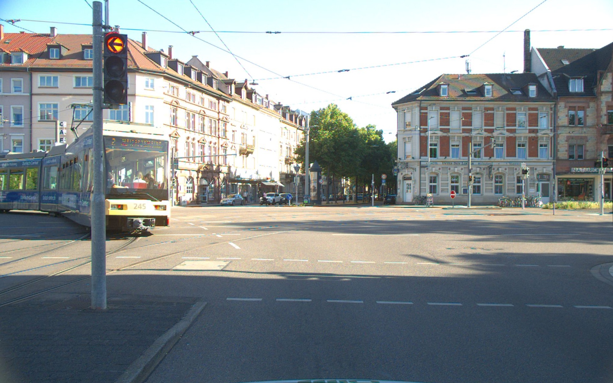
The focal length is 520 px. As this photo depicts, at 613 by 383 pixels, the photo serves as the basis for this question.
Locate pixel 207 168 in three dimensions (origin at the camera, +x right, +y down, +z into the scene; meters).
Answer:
(-14.02, -2.56, 69.23)

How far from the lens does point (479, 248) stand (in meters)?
13.7

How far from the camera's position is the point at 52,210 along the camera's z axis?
84.9ft

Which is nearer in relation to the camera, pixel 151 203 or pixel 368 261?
pixel 368 261

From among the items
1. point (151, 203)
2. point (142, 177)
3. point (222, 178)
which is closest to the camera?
point (151, 203)

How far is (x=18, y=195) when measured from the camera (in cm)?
3266

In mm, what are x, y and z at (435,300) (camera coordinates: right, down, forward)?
(1725, 1493, 7198)

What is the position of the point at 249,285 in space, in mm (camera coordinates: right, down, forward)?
(-953, 1424, 7925)

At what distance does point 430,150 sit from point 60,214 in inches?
1858

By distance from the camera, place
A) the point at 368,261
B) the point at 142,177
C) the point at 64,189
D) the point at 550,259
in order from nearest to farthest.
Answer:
the point at 368,261 → the point at 550,259 → the point at 142,177 → the point at 64,189

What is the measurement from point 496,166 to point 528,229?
41.0 m

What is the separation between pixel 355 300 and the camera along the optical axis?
709 cm

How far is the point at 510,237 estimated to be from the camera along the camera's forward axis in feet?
53.5

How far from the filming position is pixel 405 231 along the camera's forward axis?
58.8 ft

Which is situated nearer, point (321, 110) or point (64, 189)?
point (64, 189)

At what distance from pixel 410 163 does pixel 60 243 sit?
159ft

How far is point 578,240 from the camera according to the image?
51.8 feet

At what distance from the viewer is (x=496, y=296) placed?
24.7 ft

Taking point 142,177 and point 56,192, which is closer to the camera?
point 142,177

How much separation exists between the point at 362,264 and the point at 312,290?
115 inches

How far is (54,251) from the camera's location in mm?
11893

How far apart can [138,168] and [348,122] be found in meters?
52.0

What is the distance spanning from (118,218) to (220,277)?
7604 mm
